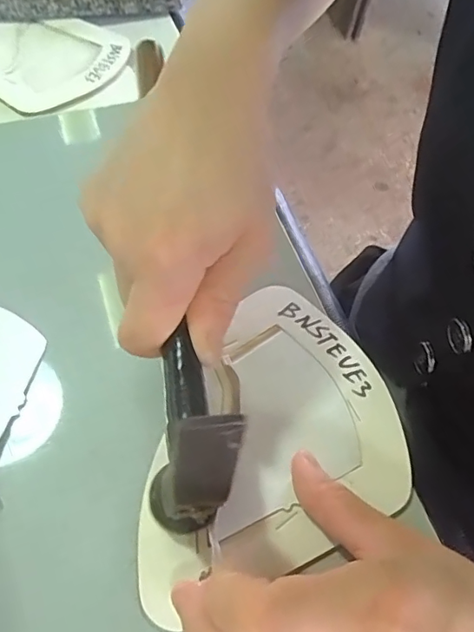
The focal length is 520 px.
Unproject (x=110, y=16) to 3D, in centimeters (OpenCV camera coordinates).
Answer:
(-11.6, -27.4, 48.2)

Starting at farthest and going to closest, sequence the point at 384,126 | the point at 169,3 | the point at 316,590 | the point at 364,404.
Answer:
1. the point at 384,126
2. the point at 169,3
3. the point at 364,404
4. the point at 316,590

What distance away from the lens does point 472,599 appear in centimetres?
17.1

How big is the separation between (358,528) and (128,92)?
1.262 ft

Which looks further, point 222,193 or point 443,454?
point 443,454

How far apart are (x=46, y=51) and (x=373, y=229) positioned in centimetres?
106.2

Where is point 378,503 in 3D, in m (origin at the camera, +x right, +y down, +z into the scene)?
(0.064, 0.085, 0.232)

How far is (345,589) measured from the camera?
152mm

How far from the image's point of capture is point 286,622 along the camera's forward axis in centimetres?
14.2

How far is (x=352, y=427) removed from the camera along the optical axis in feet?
0.821

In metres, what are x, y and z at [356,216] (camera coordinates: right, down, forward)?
(0.322, -0.265, 1.402)

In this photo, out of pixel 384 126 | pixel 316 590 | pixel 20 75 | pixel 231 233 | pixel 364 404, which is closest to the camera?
pixel 316 590

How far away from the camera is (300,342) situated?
275mm

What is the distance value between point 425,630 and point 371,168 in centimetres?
154.7

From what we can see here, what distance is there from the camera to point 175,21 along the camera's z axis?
1.655ft

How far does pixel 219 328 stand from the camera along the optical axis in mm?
206

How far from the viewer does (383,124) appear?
1.671 m

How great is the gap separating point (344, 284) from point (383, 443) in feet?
0.758

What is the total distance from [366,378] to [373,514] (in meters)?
0.075

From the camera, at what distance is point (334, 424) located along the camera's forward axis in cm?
25.1

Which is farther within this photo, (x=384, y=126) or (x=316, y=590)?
(x=384, y=126)

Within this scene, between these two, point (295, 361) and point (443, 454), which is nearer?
point (295, 361)

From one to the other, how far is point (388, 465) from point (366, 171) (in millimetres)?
1438
